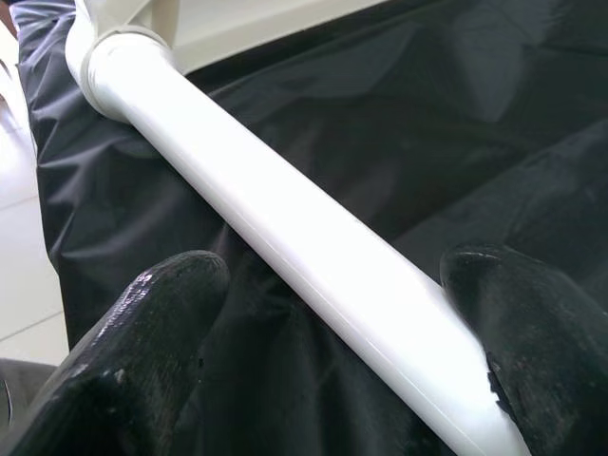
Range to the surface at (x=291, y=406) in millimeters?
107 mm
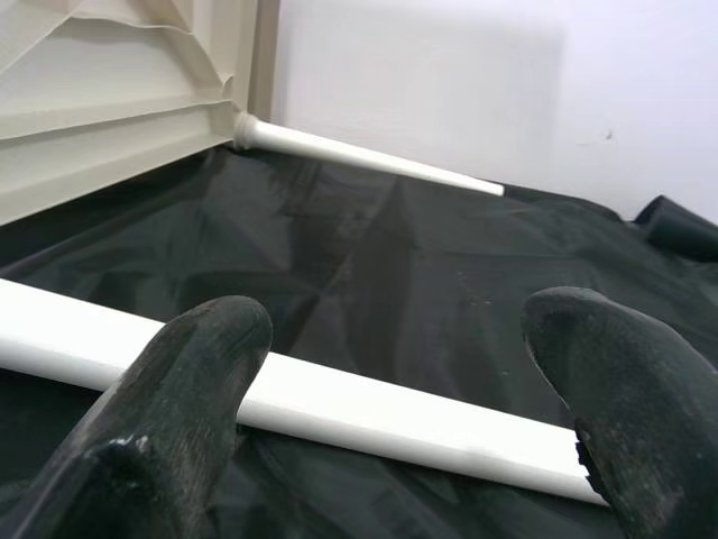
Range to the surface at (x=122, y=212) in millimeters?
330 mm
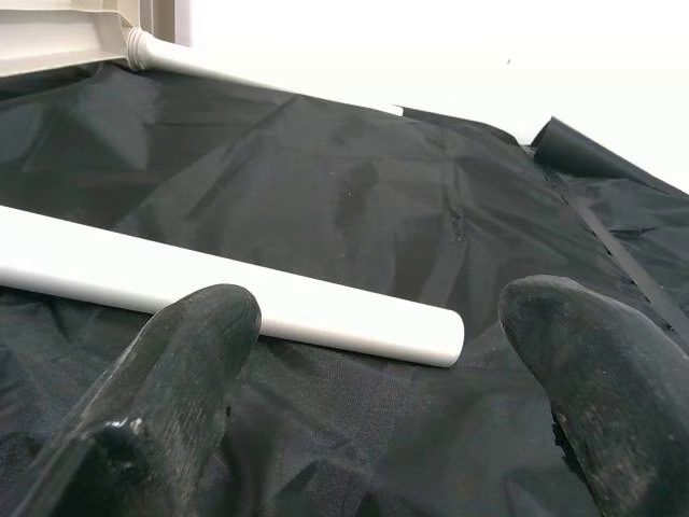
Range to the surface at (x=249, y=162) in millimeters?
330 mm
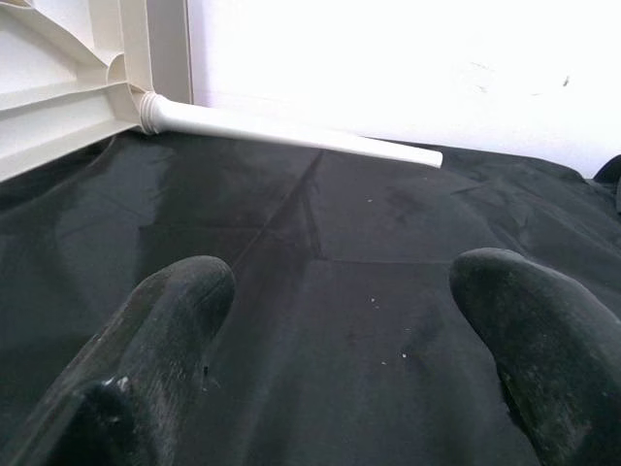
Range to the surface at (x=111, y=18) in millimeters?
406 mm
